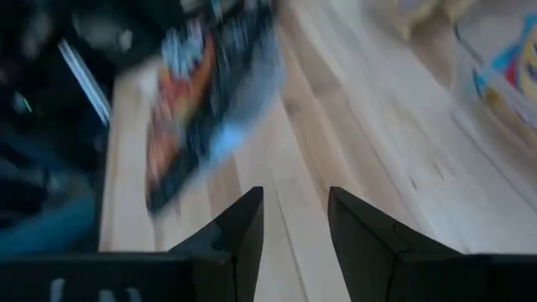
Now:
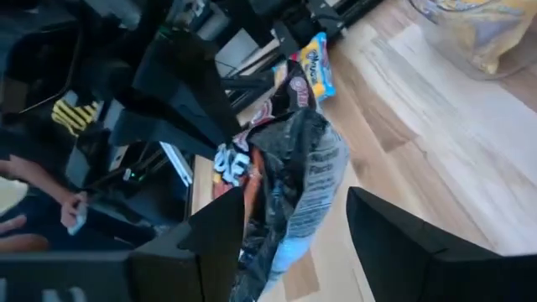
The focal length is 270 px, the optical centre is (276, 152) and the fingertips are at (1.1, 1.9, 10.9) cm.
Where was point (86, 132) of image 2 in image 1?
out of view
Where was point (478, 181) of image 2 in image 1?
[386, 126]
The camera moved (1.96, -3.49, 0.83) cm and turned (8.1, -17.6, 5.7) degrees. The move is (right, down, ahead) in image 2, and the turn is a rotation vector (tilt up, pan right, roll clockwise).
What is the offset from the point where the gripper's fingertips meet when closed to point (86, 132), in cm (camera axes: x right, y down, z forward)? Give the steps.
In image 1: out of view, so can't triangulate
Depth by eye ≈ 17.9 cm
Right of the camera = (x - centre x) * depth / focal length = (86 - 276) * 17.9 / 270 = -12.6 cm
Down from the camera = (y - centre y) * depth / focal length = (132 - 152) * 17.9 / 270 = -1.3 cm
From the fingertips = (right, down, depth) - fingertips = (-12.6, -1.3, 17.9) - (1.1, 1.9, 10.9) = (-13.7, -3.2, 7.0) cm
Between the fingers? no
